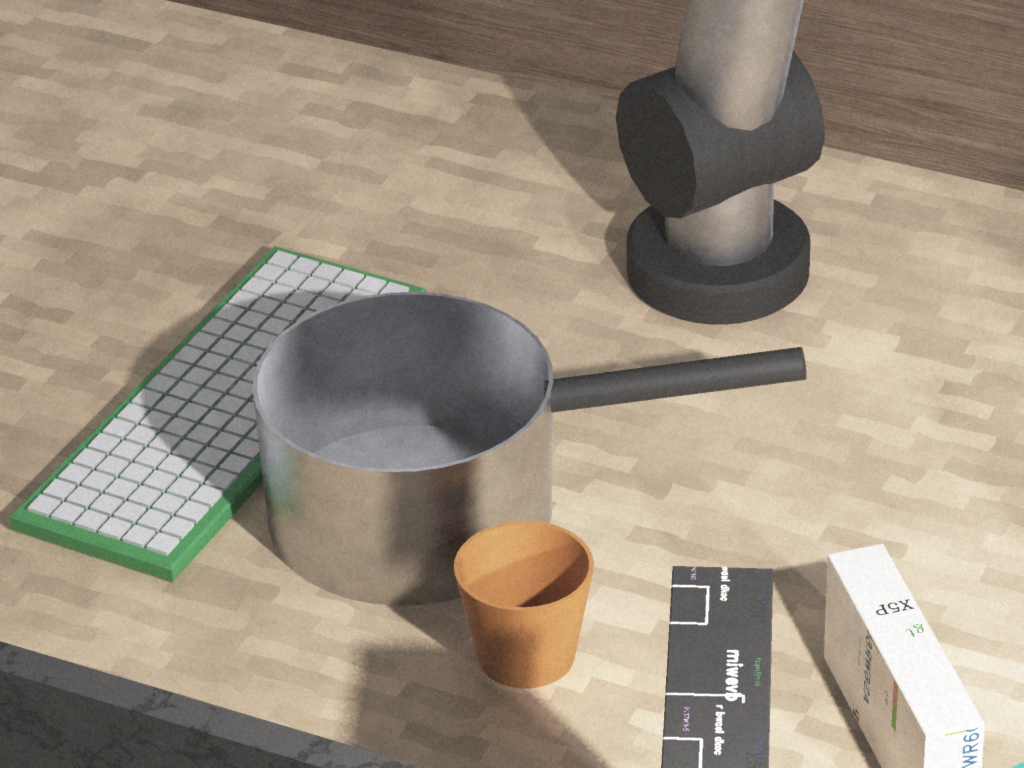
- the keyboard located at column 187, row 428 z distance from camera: 8.2 ft
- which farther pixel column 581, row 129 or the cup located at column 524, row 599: pixel column 581, row 129
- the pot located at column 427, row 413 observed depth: 8.3 ft
